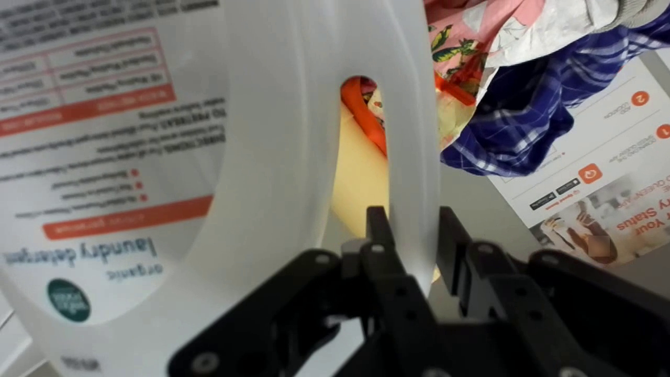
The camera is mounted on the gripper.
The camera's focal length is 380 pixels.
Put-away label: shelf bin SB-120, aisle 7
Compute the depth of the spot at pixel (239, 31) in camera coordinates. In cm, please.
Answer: approximately 13.6 cm
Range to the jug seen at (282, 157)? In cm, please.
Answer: approximately 14.7 cm
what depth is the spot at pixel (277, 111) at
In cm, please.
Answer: approximately 14.3 cm
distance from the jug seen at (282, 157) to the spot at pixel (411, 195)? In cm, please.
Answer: approximately 5.3 cm
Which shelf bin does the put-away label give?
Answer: SB-120
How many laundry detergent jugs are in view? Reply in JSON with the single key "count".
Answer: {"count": 1}
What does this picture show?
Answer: A black gripper is at the handle of a large whitish plastic jug, with colourful crumpled fabrics and a printed sheet behind it.
